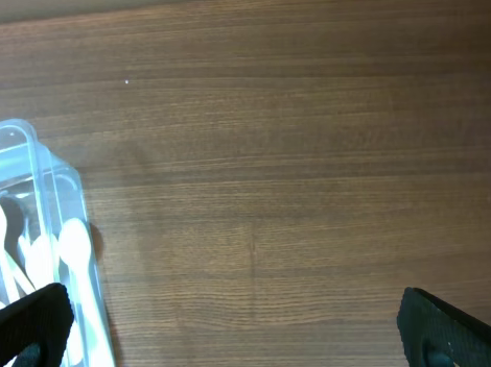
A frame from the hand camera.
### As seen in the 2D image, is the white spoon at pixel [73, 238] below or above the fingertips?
above

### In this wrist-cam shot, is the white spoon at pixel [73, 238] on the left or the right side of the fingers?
left

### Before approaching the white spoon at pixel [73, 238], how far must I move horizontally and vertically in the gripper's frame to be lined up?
left: 164 mm / down: 126 mm

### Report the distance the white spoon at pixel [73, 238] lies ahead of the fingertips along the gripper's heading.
213 mm

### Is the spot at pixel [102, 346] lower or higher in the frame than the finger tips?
lower

